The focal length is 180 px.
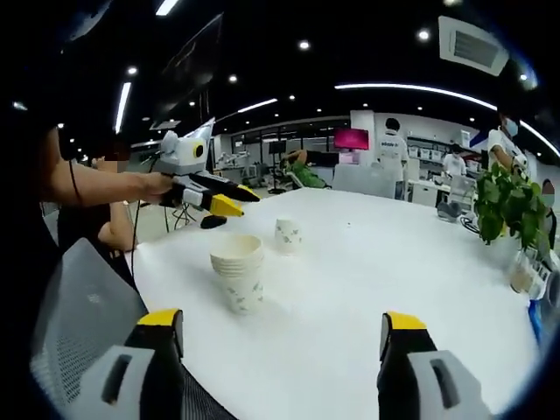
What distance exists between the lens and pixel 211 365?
0.545 feet

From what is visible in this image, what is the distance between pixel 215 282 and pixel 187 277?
0.230 feet

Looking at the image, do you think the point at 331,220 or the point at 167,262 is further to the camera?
the point at 331,220

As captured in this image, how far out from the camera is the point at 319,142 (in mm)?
5103

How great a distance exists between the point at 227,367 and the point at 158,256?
386 millimetres

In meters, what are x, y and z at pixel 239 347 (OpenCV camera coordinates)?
(-0.054, 0.161, 0.198)

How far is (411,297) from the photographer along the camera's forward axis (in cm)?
25.2

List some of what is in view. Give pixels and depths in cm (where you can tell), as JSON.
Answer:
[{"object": "mesh chair", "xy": [79, 302]}, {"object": "single paper cup", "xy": [285, 234], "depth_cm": 41.9}]

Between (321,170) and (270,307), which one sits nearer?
(270,307)

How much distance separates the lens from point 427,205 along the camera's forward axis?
2.04 meters

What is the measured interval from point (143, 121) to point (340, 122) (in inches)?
220.83

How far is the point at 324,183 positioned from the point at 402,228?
1.85m

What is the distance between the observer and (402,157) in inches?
72.35

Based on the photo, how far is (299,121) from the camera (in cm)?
511.1

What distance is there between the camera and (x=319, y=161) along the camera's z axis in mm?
4578

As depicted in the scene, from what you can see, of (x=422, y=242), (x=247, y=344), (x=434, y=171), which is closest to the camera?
(x=247, y=344)

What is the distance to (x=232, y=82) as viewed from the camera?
2721mm

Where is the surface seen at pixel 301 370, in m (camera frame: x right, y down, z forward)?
(0.024, 0.171, 0.165)
